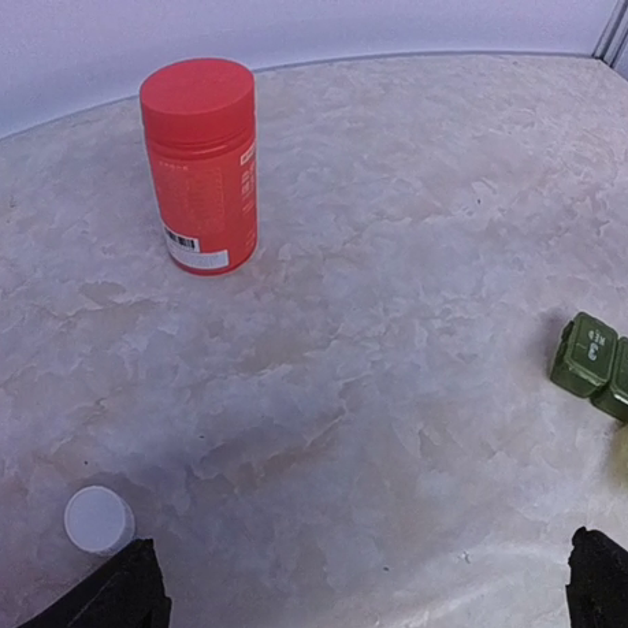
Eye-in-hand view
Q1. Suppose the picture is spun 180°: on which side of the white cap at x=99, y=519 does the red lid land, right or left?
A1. Left

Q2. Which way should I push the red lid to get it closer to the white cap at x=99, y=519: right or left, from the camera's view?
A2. Left

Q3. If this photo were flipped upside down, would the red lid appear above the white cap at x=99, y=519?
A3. No

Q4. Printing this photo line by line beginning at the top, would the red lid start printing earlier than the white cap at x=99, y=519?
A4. Yes

